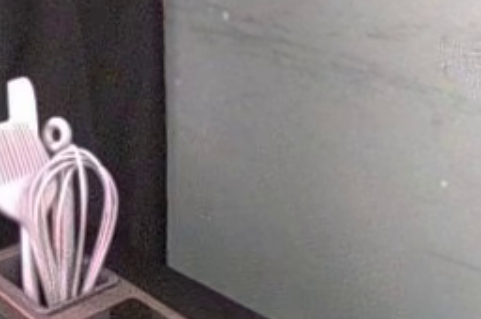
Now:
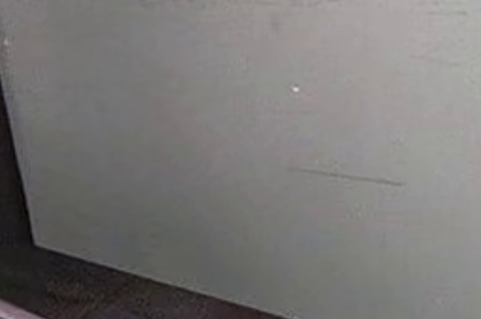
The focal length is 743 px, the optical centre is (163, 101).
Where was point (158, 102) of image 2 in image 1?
[310, 166]
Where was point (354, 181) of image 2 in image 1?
out of view
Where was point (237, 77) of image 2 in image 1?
[390, 161]
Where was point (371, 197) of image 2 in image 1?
out of view
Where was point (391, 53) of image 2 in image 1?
out of view
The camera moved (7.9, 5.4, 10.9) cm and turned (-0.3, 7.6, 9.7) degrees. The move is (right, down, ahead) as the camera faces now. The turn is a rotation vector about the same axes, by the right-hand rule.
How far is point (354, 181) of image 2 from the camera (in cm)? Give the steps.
In image 1: out of view, so can't triangulate
Depth by eye ~ 75.1 cm
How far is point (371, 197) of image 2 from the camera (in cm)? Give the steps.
In image 1: out of view, so can't triangulate
Depth by eye ~ 74.7 cm
